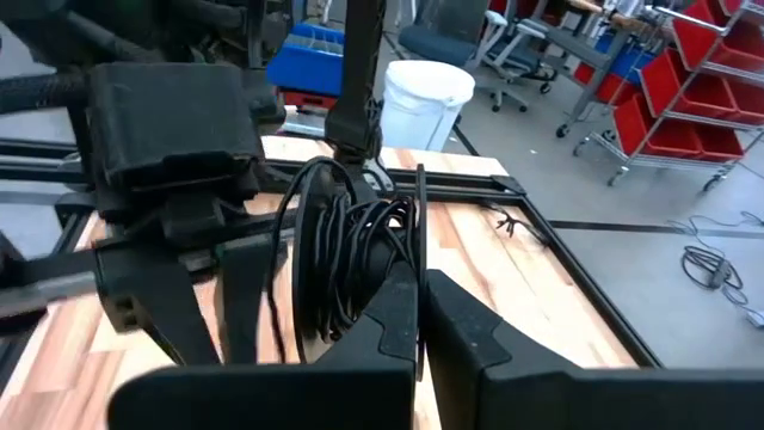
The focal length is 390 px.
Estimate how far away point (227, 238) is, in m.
0.169
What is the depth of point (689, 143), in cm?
287.1
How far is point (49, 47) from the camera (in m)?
0.147
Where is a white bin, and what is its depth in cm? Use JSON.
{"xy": [427, 85], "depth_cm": 172.2}
